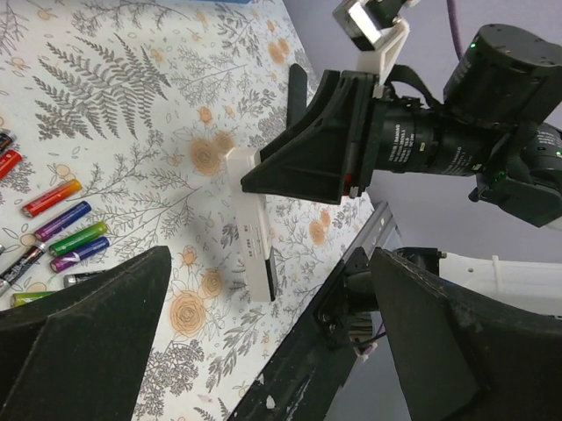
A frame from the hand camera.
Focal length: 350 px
Operator: Which is closer: pixel (x=475, y=109), pixel (x=439, y=334)?
Robot: Pixel (x=439, y=334)
Operator: Seen from the camera, which is farther off, pixel (x=341, y=250) or pixel (x=163, y=121)?
Robot: Pixel (x=341, y=250)
Operator: If you measured straight from pixel (x=475, y=109) to pixel (x=439, y=334) with a ruler, what would you get?
Robot: 9 inches
Operator: how much behind pixel (x=468, y=101) is pixel (x=136, y=179)
Robot: 3 inches
Operator: Camera distance of pixel (x=323, y=388)?
Robot: 18 inches
Operator: How far is pixel (x=163, y=121) located from pixel (x=136, y=179)?
Robot: 3 inches
